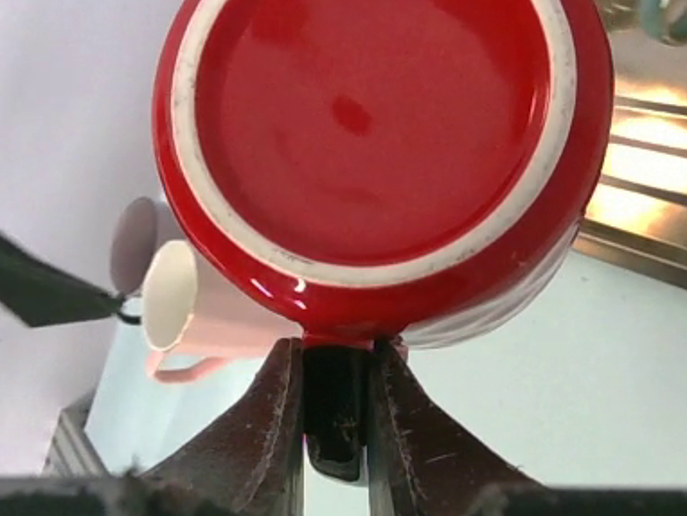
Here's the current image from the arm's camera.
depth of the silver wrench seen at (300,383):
not in this picture
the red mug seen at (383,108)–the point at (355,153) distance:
0.9 centimetres
